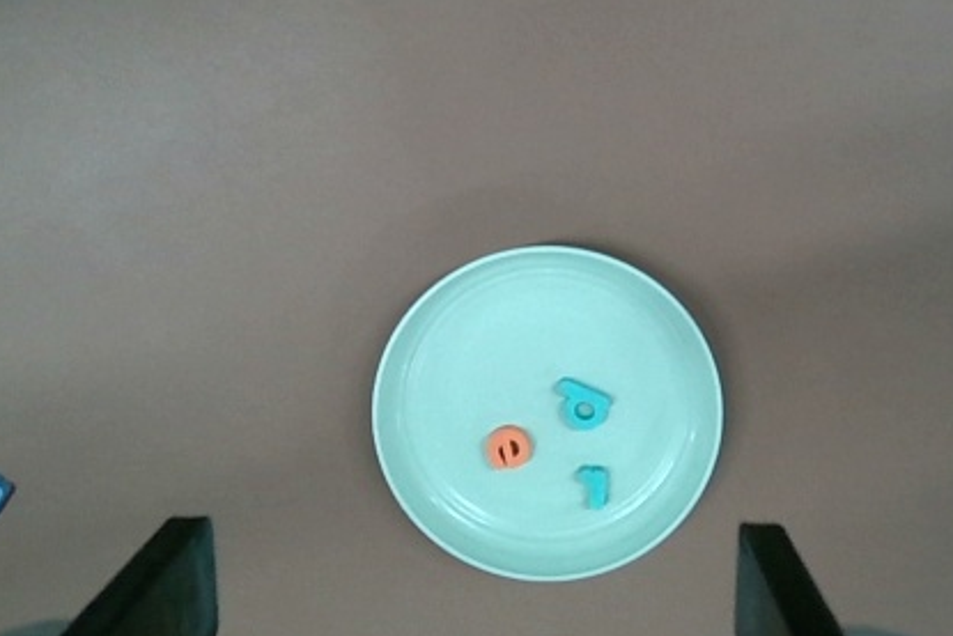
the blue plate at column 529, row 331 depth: 52cm
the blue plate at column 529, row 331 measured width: 20cm
